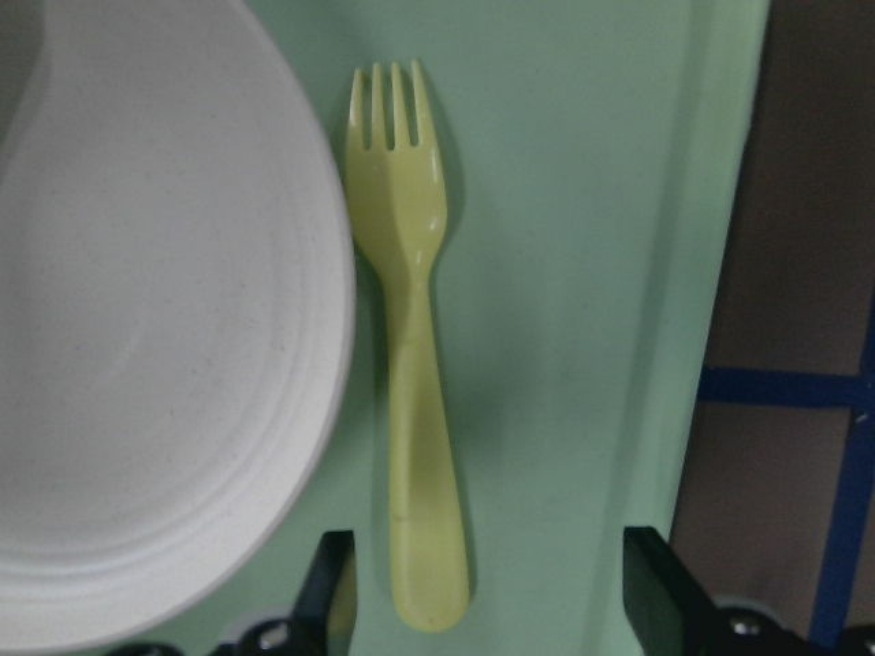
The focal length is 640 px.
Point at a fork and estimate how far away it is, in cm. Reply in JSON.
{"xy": [397, 197], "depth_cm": 17.1}
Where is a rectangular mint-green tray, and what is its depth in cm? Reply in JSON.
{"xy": [594, 116], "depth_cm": 16.7}
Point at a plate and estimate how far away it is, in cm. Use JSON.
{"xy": [178, 252], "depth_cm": 17.4}
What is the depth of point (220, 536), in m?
0.173
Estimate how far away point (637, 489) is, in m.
0.180
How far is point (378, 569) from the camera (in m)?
0.187
